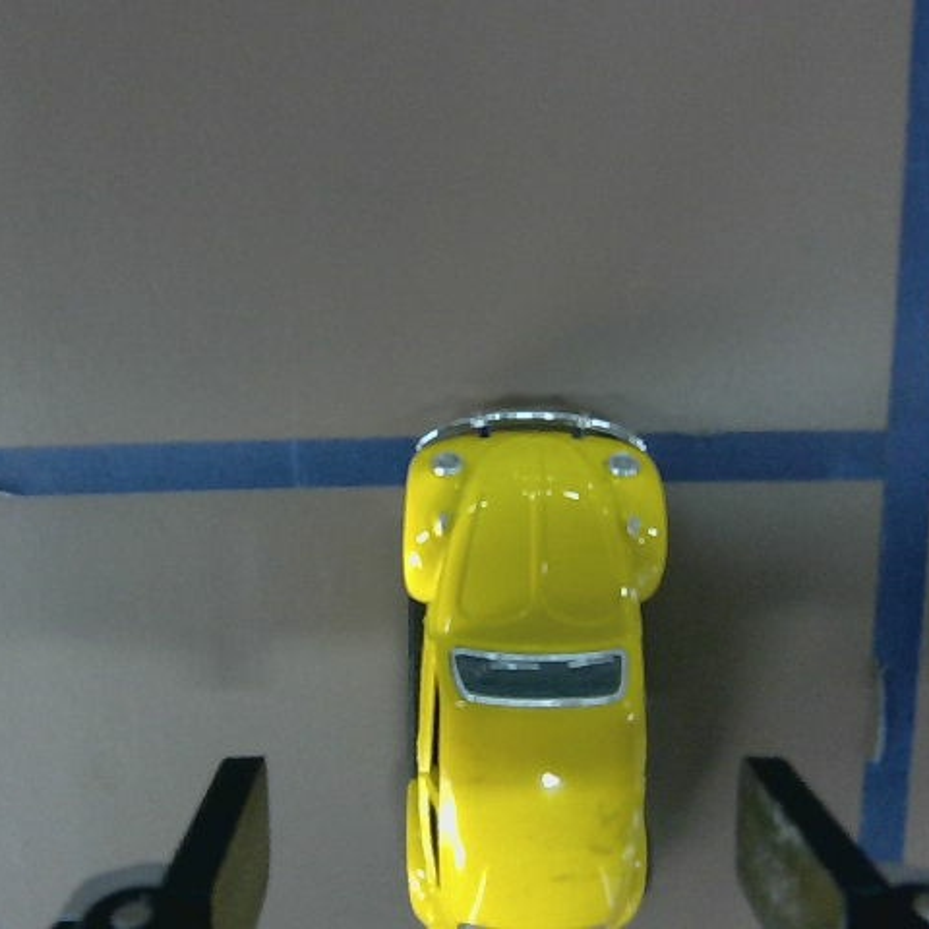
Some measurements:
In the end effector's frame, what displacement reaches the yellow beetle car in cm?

Right 0.6 cm, then up 4.7 cm, then forward 0.0 cm.

